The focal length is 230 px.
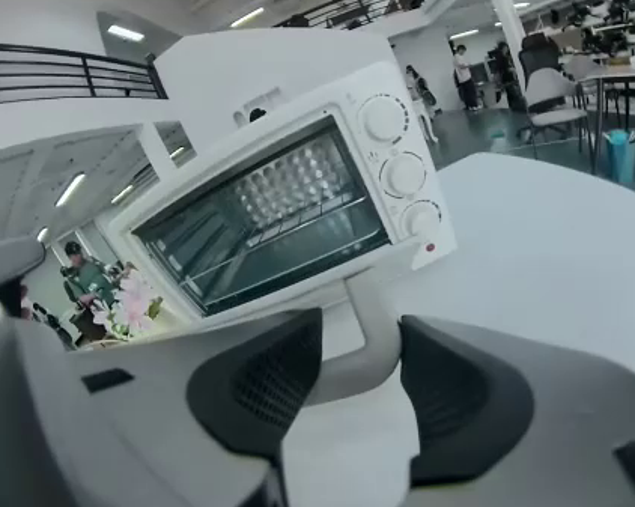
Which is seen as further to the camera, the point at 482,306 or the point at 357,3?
the point at 357,3

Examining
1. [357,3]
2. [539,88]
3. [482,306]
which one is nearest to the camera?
[482,306]

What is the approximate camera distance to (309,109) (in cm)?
19.7

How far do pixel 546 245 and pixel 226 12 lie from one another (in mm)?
9363

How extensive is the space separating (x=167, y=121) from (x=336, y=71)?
10.415 ft

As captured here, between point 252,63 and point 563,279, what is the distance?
14.782 ft

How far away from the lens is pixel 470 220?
343 millimetres

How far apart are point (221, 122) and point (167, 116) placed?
1062mm

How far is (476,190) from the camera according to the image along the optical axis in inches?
15.45

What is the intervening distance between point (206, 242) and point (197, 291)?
0.109 m

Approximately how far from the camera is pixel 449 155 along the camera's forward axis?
8.612ft

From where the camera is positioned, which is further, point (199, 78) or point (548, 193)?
point (199, 78)

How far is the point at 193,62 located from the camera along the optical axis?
302.5 cm

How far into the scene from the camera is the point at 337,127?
0.705 ft

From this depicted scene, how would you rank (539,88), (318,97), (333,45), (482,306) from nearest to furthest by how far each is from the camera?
(318,97)
(482,306)
(539,88)
(333,45)

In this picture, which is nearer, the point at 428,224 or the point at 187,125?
the point at 428,224

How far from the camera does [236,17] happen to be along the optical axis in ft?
16.309

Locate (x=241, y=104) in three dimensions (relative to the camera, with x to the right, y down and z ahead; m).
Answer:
(-1.417, -2.472, 3.353)

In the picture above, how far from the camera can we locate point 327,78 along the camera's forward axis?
3.123 meters

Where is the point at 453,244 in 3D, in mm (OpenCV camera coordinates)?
(183, -6, 275)

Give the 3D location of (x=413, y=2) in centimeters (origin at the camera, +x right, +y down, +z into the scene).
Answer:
(217.7, -624.0, 315.3)

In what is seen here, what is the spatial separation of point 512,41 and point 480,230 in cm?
449.9

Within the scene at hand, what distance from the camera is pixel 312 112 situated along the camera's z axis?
0.201m
